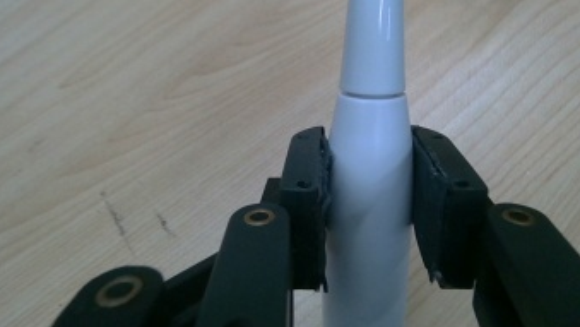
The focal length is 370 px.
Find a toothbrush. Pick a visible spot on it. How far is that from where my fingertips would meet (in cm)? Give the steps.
Where the fingertips would meet: at (360, 161), depth ≈ 11.4 cm
Toothbrush: at (370, 137), depth ≈ 8.7 cm
Forward = object depth - fingertip depth = 8.7 - 11.4 = -2.7 cm
Right of the fingertips ≈ 0.0 cm
Down from the fingertips ≈ -0.7 cm
Distance = sqrt(forward^2 + right^2 + down^2) = sqrt((-2.7)^2 + 0.0^2 + (-0.7)^2) = 2.8 cm
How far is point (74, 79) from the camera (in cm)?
23.5
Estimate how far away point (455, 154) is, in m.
0.09
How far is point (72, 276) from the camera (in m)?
0.19
